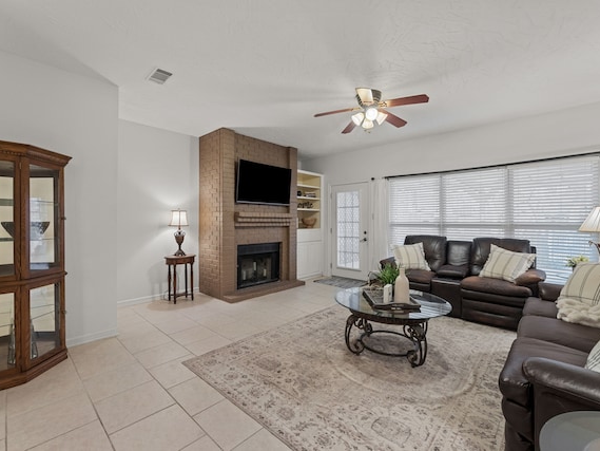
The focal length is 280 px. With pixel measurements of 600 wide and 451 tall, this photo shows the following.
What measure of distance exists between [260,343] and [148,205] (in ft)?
9.46

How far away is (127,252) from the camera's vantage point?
4.11 meters

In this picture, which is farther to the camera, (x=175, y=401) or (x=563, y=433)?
(x=175, y=401)

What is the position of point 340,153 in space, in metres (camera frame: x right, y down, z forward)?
(0.88, -1.57, 6.10)

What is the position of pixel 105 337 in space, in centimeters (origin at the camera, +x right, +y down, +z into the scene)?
(-204, 118, 295)

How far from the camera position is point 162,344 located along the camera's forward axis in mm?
2813

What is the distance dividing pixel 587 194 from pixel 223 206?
4.97 m

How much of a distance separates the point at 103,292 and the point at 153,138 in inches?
97.5

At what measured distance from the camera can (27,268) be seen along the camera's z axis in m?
2.21

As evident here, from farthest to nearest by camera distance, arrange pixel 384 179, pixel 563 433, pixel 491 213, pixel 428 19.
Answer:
pixel 384 179 → pixel 491 213 → pixel 428 19 → pixel 563 433

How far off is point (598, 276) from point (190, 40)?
12.7ft

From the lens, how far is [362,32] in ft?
7.08

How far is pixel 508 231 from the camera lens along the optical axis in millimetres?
4148

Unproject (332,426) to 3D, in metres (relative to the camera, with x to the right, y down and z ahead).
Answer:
(0.20, 1.21, 1.67)

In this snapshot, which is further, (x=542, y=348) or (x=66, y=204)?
(x=66, y=204)

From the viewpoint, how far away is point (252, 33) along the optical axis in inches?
85.7

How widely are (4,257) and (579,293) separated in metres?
4.64

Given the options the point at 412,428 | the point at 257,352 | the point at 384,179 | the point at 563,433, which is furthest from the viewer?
the point at 384,179

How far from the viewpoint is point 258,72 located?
2.75m

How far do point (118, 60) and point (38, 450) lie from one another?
2909 millimetres

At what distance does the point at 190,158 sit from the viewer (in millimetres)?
4797

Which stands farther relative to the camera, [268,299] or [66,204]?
[268,299]

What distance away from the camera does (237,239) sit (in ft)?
15.4
